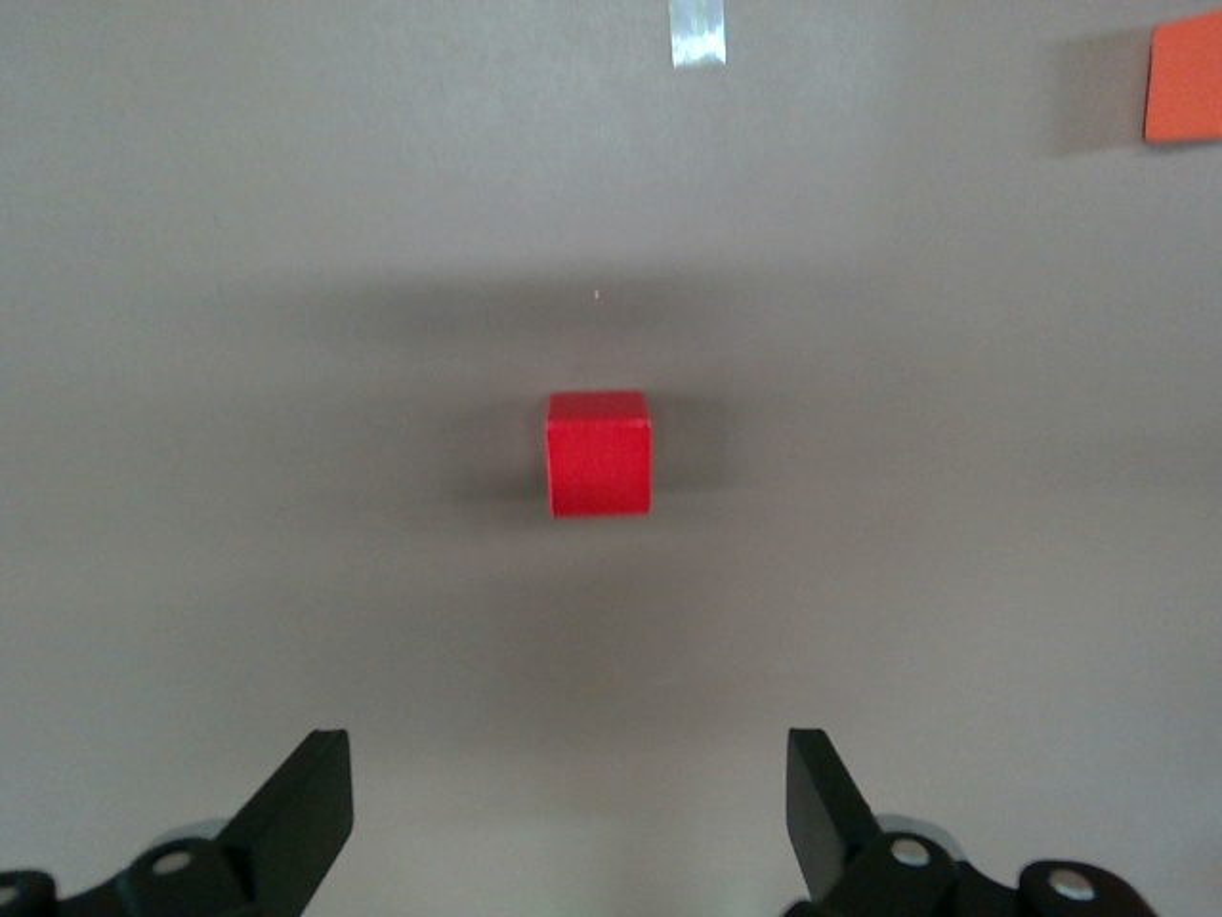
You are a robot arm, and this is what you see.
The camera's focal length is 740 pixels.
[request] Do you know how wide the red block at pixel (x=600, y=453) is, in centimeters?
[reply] Approx. 4.9 cm
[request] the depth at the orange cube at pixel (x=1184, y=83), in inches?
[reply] Approx. 12.8 in
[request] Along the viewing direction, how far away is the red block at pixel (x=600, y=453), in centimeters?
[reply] Approx. 34.3 cm
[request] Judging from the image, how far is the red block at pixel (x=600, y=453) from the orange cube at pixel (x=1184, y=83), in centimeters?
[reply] Approx. 30.7 cm
